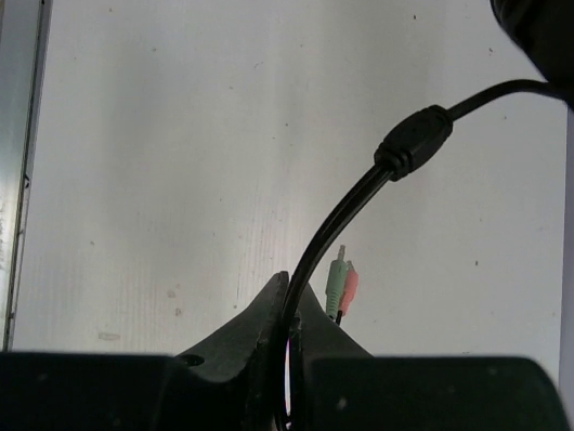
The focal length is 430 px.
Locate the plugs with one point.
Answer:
(336, 287)

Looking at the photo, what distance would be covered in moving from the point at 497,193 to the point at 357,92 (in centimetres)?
25.4

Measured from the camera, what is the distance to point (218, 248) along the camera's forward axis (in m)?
0.351

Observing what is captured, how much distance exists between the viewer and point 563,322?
622 millimetres

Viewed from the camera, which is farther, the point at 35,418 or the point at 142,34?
the point at 142,34

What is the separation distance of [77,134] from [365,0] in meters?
0.319

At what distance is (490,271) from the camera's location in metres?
0.531

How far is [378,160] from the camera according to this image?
0.101 meters

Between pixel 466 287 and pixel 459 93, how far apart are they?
0.239m

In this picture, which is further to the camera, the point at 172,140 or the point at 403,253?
the point at 403,253

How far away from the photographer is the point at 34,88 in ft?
0.965

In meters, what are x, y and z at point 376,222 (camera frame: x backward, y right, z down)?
(-0.439, 0.093, 0.007)

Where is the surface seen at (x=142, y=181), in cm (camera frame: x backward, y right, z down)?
(-32.4, -10.8, -2.5)

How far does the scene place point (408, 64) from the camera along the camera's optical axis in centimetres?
47.7

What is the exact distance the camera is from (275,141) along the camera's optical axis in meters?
0.385

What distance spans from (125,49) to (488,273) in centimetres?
47.6

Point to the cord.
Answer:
(415, 139)

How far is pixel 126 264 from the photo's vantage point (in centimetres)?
31.4

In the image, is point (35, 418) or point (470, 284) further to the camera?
point (470, 284)
